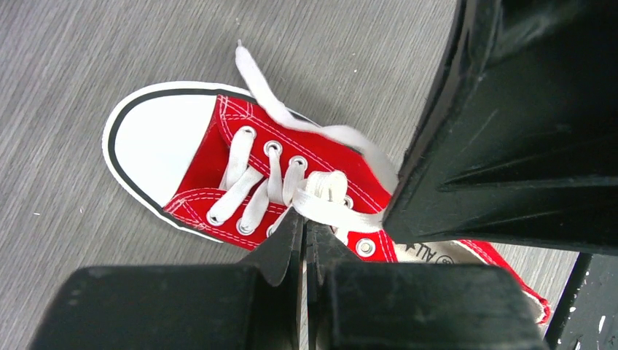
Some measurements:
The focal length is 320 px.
The side of the gripper that the small red canvas low-top sneaker is on is the left.
The straight-line distance between the gripper tips and the white toe cap is 8.5 cm.
The axial distance from the jaws to the small red canvas low-top sneaker is 3.4 cm.
